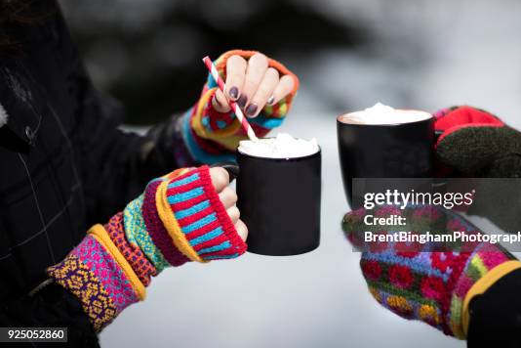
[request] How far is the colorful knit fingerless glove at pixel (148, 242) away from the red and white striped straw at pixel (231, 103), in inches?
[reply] 7.0in.
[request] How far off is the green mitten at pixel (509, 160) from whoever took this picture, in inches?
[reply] 37.5in.
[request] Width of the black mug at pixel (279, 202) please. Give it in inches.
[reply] 3.2in.
